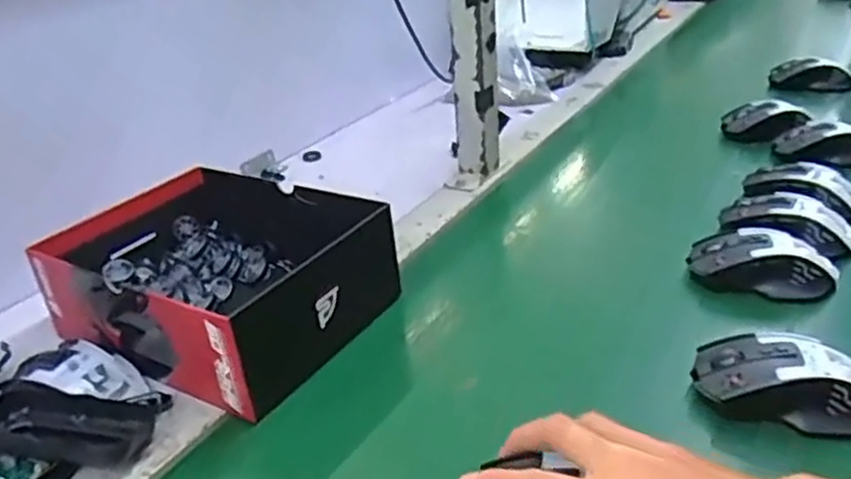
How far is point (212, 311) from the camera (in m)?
0.57
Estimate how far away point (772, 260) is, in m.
0.59
